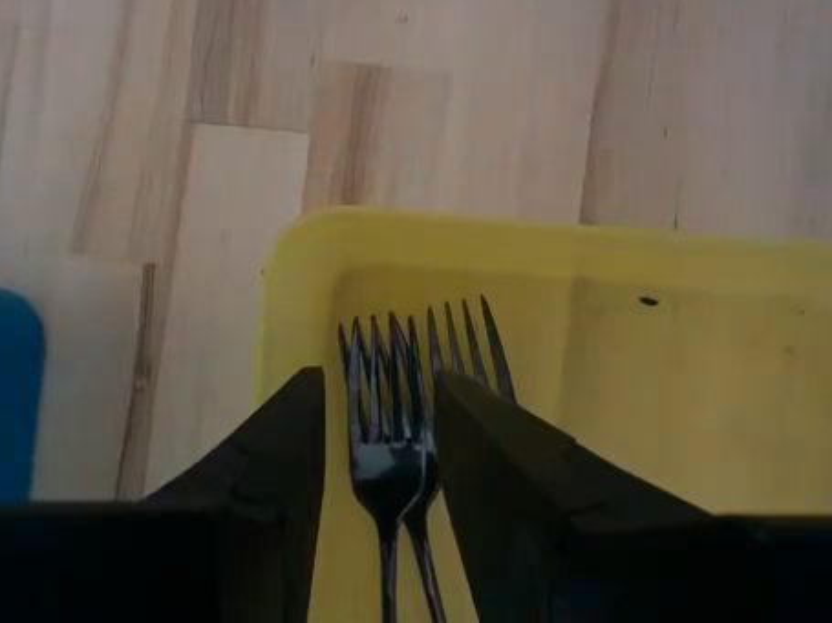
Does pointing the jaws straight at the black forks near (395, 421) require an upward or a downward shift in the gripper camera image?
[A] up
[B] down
[B]
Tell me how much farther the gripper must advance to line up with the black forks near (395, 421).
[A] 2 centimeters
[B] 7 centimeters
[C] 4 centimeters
[B]
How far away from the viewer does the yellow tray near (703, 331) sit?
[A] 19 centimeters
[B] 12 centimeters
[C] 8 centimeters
[A]
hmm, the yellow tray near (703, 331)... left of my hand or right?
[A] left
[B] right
[B]
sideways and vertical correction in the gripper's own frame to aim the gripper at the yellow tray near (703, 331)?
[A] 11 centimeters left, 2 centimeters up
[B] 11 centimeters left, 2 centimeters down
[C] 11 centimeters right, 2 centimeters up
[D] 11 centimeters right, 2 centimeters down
[D]
